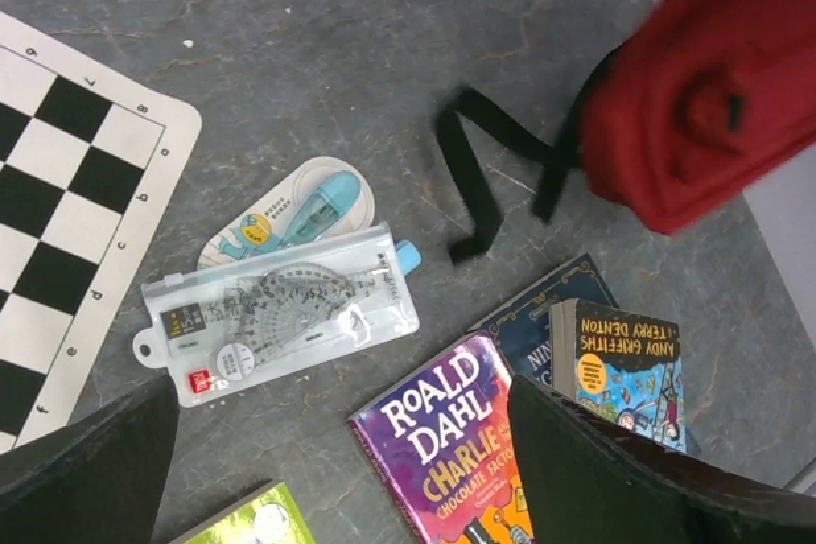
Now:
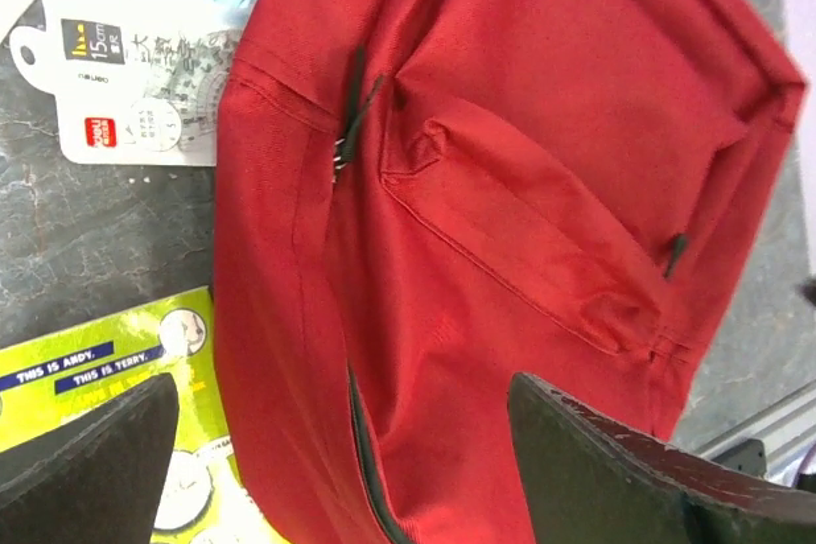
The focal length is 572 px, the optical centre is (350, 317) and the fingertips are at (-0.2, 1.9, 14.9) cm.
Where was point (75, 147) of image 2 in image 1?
[187, 397]
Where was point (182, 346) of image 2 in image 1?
[273, 534]
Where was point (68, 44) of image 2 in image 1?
[167, 329]
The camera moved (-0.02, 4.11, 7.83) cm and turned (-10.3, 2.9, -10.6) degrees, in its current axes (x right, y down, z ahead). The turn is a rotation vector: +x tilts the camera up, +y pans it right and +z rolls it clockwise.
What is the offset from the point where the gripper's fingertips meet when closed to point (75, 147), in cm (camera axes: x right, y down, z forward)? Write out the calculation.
In image 1: (187, 397)
Lens distortion: small
With the camera's turn undone = (187, 397) rotated by (10.3, -2.9, 10.6) degrees = (153, 260)
Parallax in y = 260 - 147 = 113 px
Pixels from centre = 260 - 317 = -57 px
Depth = (focal length · move down - pixels from centre · move ahead) / parallax = (572 · 4.11 - (-57) · 7.83) / 113 = (2350.92 - (-446.31)) / 113 = 2797.23 / 113 = 24.8 cm
Right of the camera ≈ -12.0 cm
Down from the camera ≈ -7.5 cm
From the fingertips = (right, down, depth) - fingertips = (-12.0, -7.5, 24.8) - (-0.2, 1.9, 14.9) = (-11.8, -9.4, 9.9) cm
Between the fingers? no
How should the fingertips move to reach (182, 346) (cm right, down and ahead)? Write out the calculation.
In image 1: (273, 534)
Lens distortion: small
With the camera's turn undone = (273, 534) rotated by (10.3, -2.9, 10.6) degrees = (220, 405)
Parallax in y = 405 - 346 = 59 px
Pixels from centre = 405 - 317 = 88 px
Depth = (focal length · move down - pixels from centre · move ahead) / parallax = (572 · 4.11 - 88 · 7.83) / 59 = (2350.92 - 689.04) / 59 = 1661.88 / 59 = 28.2 cm
Right of the camera = (x - centre x) · depth / focal length = (182 - 350) · 28.2 / 572 = -8.3 cm
Down from the camera = (y - centre y) · depth / focal length = (346 - 317) · 28.2 / 572 = 1.4 cm
From the fingertips = (right, down, depth) - fingertips = (-8.3, 1.4, 28.2) - (-0.2, 1.9, 14.9) = (-8.1, -0.5, 13.3) cm
Between the fingers? no
